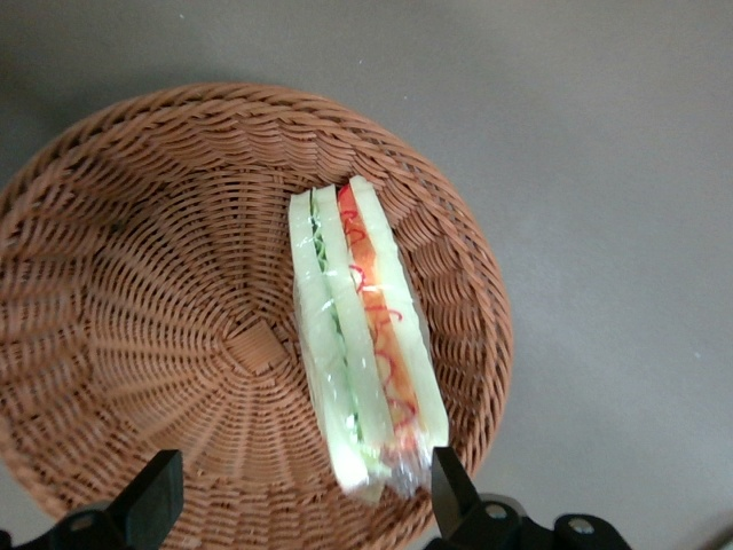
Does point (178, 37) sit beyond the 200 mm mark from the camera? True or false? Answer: True
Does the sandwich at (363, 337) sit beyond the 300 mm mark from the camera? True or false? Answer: False
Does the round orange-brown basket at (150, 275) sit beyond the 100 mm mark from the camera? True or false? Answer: True
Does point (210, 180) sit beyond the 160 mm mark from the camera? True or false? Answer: True
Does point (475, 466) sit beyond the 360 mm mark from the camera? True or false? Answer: False
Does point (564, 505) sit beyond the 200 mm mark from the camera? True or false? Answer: True
